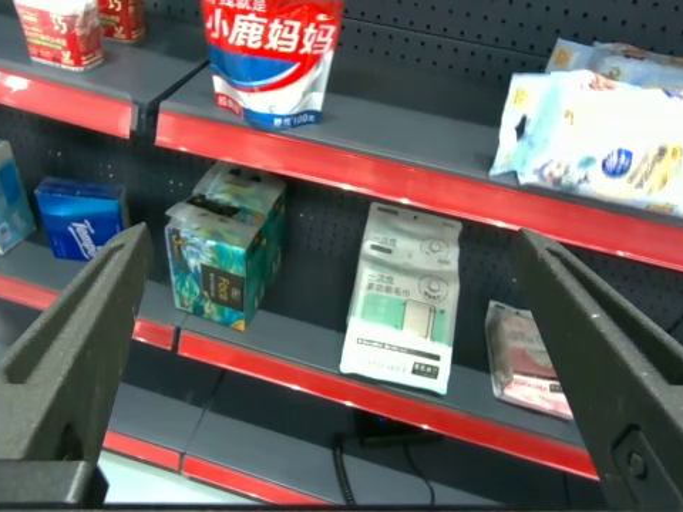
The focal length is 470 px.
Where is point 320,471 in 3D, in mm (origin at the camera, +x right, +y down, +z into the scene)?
(-44, 465, 998)

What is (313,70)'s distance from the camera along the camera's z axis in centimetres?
49.7

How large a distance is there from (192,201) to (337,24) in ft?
1.19

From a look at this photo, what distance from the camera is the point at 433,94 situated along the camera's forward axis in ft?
2.19

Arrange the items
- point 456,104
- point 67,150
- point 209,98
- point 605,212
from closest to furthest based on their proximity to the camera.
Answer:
point 605,212
point 209,98
point 456,104
point 67,150

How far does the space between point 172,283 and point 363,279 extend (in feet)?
1.14

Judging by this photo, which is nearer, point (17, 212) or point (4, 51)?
point (4, 51)

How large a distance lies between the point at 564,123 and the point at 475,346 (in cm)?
50.0

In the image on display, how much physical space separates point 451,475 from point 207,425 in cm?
56.1

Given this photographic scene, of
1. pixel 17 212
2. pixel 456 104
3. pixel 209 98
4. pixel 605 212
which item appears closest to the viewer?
pixel 605 212

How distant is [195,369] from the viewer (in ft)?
3.66

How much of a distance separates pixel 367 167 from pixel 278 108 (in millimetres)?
117

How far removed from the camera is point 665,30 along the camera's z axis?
659 mm

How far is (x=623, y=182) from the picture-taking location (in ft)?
1.60

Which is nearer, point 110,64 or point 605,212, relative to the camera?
point 605,212

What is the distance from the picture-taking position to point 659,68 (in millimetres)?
555

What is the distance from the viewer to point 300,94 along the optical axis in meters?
0.51

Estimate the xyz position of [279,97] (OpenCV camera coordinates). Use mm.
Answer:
(-67, -171, 503)

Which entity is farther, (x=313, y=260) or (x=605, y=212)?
(x=313, y=260)

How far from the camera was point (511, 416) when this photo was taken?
0.77 metres

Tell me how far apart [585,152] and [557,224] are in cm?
7.5

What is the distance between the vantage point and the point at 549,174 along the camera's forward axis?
0.49 meters

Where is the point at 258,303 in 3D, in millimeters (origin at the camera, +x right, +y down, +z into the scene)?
(-147, 85, 817)
